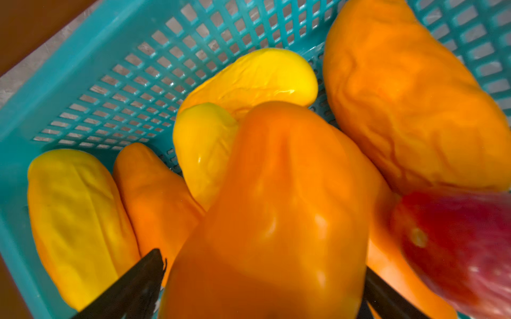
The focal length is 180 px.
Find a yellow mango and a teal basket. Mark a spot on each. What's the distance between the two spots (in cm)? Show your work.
Yellow mango: pixel (270, 74), depth ≈ 12.3 cm
Teal basket: pixel (102, 99), depth ≈ 12.1 cm
Gap across the image ≈ 11.6 cm
Depth gap = 12.3 − 12.1 = 0.2 cm
Straight-line distance = √(gap across the image² + depth gap²) = √(11.6² + 0.2²) = 11.6 cm
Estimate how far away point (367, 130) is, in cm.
11.4
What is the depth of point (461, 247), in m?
0.063
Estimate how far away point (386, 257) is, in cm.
9.4
